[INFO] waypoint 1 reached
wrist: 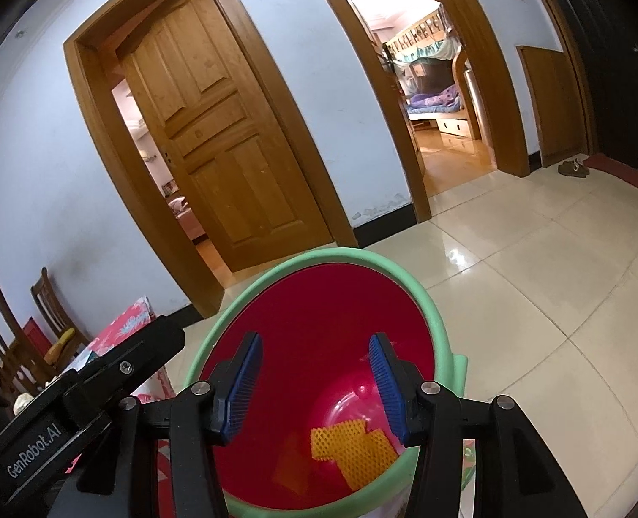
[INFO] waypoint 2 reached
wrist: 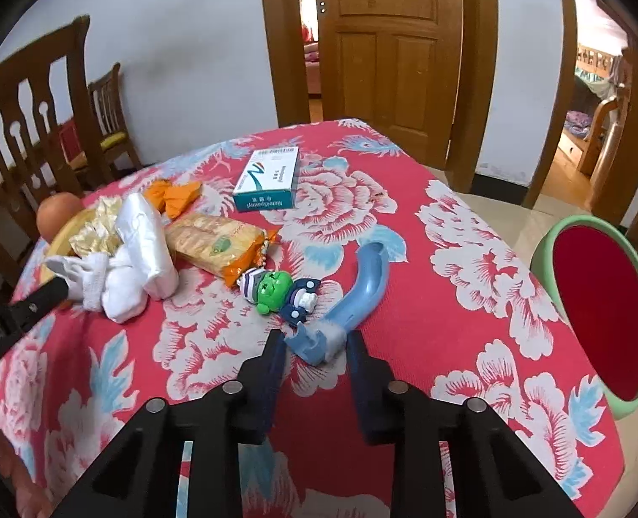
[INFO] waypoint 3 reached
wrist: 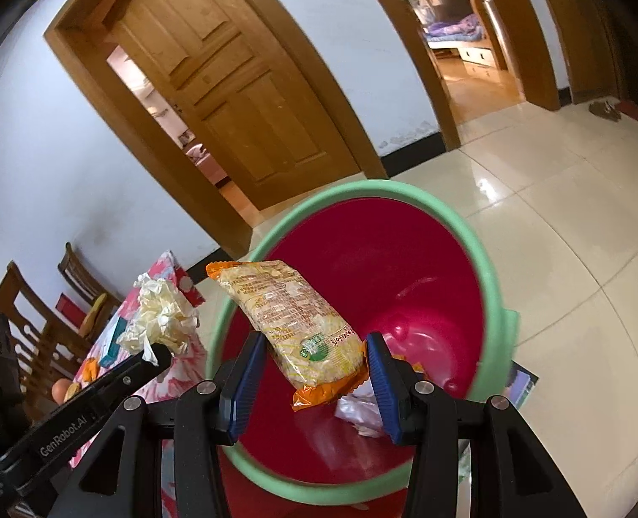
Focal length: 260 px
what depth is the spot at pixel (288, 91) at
1.13 metres
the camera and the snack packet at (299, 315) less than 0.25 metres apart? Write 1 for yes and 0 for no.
1
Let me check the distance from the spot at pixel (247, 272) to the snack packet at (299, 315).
0.04 metres
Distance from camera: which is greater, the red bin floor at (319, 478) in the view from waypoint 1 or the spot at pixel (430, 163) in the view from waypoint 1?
the spot at pixel (430, 163) in the view from waypoint 1
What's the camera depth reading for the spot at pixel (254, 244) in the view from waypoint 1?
1.65 metres
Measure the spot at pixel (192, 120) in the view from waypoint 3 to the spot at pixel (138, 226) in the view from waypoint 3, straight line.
0.72 metres
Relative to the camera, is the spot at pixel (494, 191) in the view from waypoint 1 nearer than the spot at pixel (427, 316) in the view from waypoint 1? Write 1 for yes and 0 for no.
0
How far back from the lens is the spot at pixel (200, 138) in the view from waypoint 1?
1.30 metres
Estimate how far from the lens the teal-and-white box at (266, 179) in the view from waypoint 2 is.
0.21 metres
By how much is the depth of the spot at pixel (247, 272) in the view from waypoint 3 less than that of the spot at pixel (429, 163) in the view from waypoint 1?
2.03 metres
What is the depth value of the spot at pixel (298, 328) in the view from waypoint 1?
0.32 metres
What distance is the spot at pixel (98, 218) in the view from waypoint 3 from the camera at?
1.19 metres
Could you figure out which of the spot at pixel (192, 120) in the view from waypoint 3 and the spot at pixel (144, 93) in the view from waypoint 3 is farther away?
the spot at pixel (144, 93) in the view from waypoint 3
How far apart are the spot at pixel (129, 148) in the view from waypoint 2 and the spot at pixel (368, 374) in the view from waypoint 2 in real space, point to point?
1.79 metres
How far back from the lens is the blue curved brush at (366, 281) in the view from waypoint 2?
0.14 metres
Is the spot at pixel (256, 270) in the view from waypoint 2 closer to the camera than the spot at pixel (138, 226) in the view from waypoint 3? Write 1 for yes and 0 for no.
1
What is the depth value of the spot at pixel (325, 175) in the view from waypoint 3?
1.49 metres
